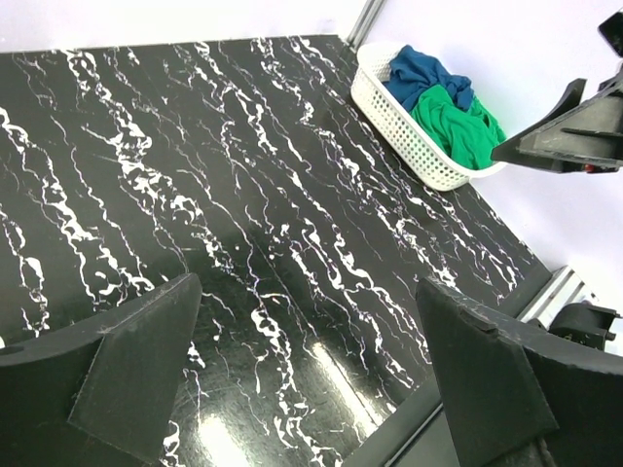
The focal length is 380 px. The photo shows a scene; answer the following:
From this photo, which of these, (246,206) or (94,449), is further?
(246,206)

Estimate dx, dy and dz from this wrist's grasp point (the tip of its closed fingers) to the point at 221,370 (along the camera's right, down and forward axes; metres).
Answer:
(-0.102, 0.131, 0.278)

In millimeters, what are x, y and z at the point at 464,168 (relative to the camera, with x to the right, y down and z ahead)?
(269, -121, 670)

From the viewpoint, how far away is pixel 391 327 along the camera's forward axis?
545mm

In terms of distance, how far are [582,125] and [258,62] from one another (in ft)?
1.96

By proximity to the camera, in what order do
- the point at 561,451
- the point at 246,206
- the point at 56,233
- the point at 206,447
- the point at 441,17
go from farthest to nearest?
the point at 441,17 → the point at 246,206 → the point at 56,233 → the point at 206,447 → the point at 561,451

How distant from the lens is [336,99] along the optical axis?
2.568 ft

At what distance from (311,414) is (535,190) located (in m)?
0.66

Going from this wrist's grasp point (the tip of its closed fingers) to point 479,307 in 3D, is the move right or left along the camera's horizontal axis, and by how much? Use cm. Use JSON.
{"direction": "right", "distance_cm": 5.0}

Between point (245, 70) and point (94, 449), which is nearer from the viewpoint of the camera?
point (94, 449)

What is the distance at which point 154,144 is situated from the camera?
550 millimetres

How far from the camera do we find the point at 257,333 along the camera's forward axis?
0.47 m

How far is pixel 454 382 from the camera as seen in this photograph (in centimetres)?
11.3

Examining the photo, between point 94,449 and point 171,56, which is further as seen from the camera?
point 171,56

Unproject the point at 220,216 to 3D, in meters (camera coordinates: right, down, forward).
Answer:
(-0.129, -0.029, 0.531)

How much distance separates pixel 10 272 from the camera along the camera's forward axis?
0.40 meters

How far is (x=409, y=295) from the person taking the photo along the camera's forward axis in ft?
1.93

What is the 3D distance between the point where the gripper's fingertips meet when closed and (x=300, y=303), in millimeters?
367

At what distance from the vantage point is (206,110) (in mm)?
625

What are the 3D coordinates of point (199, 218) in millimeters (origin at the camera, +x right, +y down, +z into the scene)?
(-155, -25, 516)

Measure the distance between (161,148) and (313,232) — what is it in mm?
256

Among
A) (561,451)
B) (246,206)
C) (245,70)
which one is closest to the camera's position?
(561,451)

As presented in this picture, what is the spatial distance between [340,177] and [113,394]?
603mm

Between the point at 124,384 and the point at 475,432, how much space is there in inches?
3.52

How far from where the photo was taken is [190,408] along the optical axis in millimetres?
396

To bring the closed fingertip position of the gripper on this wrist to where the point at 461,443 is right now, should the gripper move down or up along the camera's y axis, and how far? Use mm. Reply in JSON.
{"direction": "down", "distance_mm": 39}
